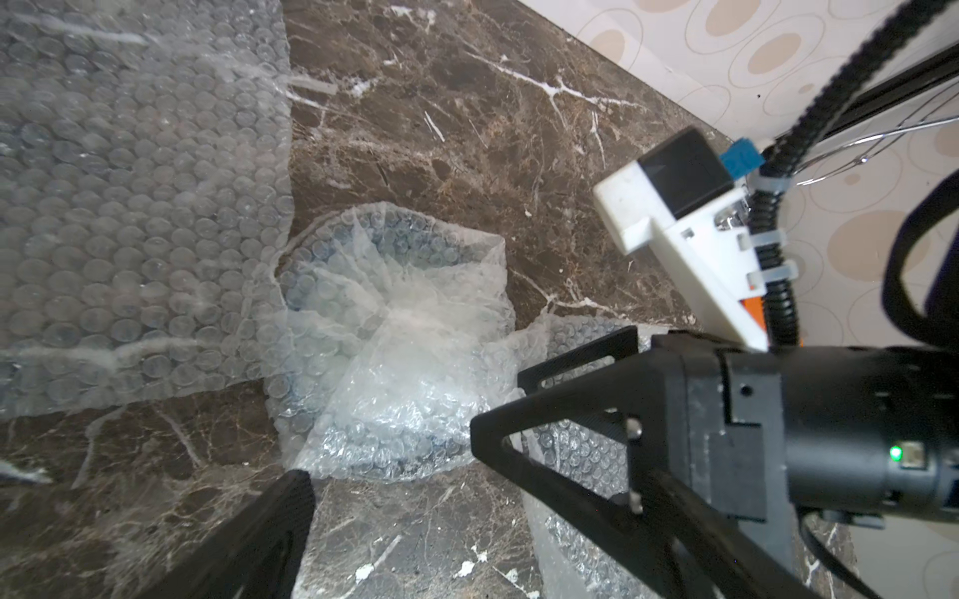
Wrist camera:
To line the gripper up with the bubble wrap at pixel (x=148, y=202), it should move 168 millimeters left and 52 millimeters up.
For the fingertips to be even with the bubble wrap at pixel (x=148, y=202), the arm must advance 112 millimeters.
